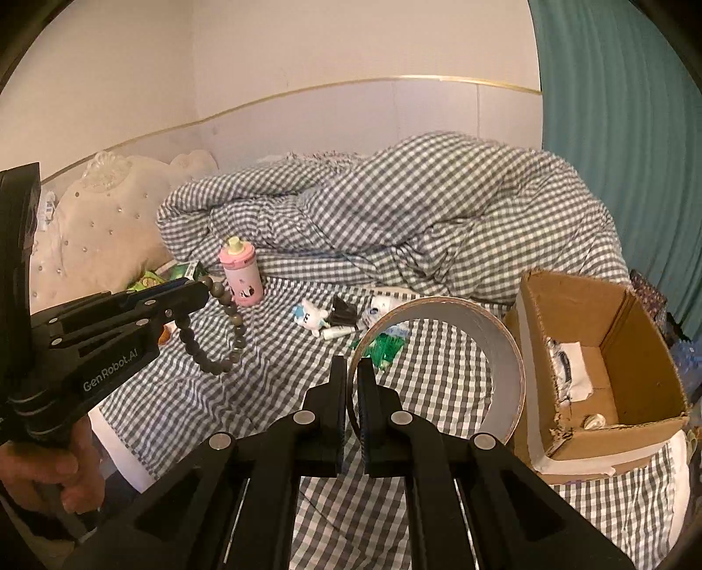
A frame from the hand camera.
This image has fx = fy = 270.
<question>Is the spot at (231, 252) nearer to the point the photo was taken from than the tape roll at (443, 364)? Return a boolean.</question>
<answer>false</answer>
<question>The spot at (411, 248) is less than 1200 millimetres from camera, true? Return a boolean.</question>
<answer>true</answer>
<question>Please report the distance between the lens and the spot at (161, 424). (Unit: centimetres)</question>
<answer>I'd say 33.8 centimetres.</answer>
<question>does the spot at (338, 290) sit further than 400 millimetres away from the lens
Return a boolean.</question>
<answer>true</answer>
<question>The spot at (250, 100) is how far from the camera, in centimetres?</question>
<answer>Somewhere near 124.6 centimetres.</answer>
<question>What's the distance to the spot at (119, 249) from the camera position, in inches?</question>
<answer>29.0 inches, roughly.</answer>
